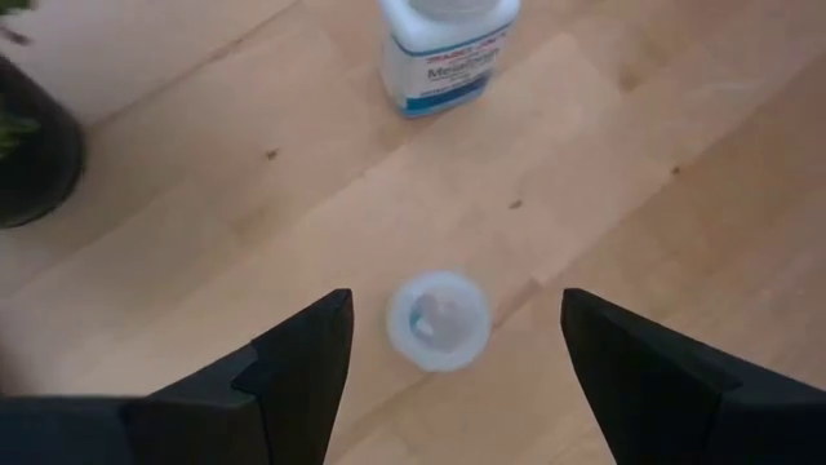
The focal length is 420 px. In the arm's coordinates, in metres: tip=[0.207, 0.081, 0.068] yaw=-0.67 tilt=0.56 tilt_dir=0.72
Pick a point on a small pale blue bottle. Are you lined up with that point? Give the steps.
Small pale blue bottle: pixel (439, 322)
Spot straight below the gripper: (419, 314)
Error right in the image ~ 0.009 m
Error up in the image ~ -0.005 m
Image right, in the arm's axes = (cos(yaw), sin(yaw)) = (cos(-0.67), sin(-0.67)) = (0.784, -0.621)
Image up, in the arm's axes = (-sin(yaw), cos(yaw)) = (0.621, 0.784)
Move = error right * image right + error up * image up = 0.009 * (0.784, -0.621) + (-0.005) * (0.621, 0.784) = (0.004, -0.010) m
Goal = tip + move = (0.207, 0.081) + (0.004, -0.010) = (0.211, 0.071) m
Distance to move = sqrt(0.004**2 + (-0.010)**2) = 0.011 m
Lined up (within 0.02 m)? 0.011 < 0.02, so yes
